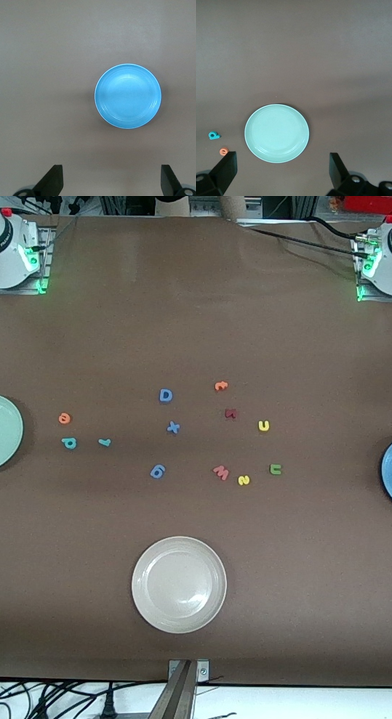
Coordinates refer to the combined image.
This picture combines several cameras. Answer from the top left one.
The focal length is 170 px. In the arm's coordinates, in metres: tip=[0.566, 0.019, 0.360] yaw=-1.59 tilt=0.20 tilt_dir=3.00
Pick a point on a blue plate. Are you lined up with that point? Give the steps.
Blue plate: at (128, 96)
Going straight down, the gripper lands at: (122, 91)
Error right in the picture ≈ 0.018 m
Error up in the picture ≈ -0.015 m
Picture right, in the arm's axes = (cos(yaw), sin(yaw)) = (cos(-1.59), sin(-1.59)) = (-0.019, -1.000)
Picture up, in the arm's axes = (-sin(yaw), cos(yaw)) = (1.000, -0.019)
Move = error right × picture right + error up × picture up = 0.018 × (-0.019, -1.000) + (-0.015) × (1.000, -0.019) = (-0.015, -0.018) m
Target = tip + move = (0.566, 0.019) + (-0.015, -0.018) = (0.551, 0.001) m
Length of the move = √((-0.015)² + (-0.018)²) = 0.023 m
Lined up (within 0.02 m)? 0.023 ≥ 0.02, so no
